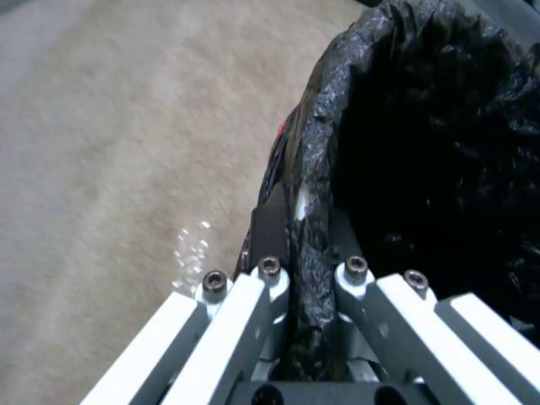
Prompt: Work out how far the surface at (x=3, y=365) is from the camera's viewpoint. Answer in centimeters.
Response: Estimated at 28.4 centimeters.

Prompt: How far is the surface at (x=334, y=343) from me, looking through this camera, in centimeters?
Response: Depth: 9.1 centimeters.

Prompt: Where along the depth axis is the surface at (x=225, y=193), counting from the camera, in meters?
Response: The depth is 0.489 meters.

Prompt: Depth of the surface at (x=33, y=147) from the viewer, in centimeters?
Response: About 41.6 centimeters from the camera.

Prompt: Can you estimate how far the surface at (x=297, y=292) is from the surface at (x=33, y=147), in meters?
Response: Around 0.500 meters.

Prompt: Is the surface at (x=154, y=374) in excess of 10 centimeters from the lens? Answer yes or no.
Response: No

